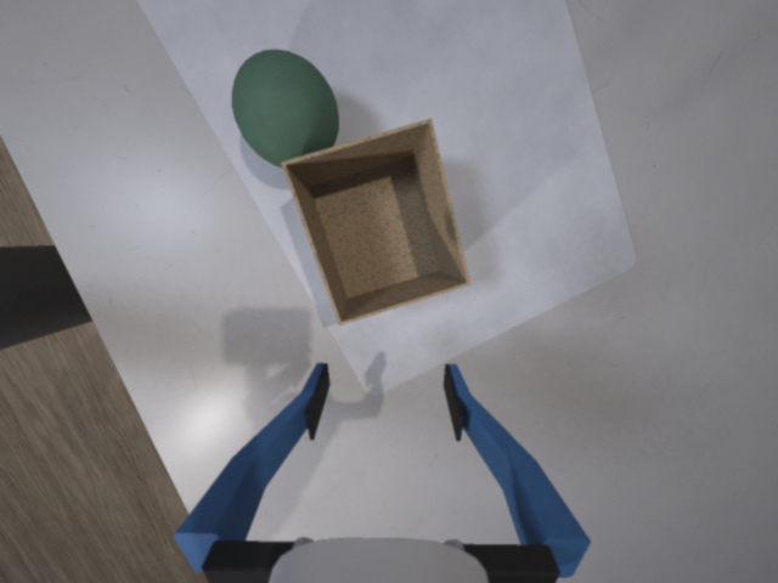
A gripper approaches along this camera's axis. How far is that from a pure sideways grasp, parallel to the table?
78°
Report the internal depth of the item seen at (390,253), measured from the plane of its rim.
6.9 cm
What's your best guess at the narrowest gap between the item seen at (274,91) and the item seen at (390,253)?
0.4 cm
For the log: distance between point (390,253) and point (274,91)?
13.3 cm
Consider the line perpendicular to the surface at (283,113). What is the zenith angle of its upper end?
22°
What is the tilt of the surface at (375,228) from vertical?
90°
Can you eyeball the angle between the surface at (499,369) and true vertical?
90°
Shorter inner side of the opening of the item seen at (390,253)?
8.6 cm
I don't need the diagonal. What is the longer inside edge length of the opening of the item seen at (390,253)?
9.8 cm
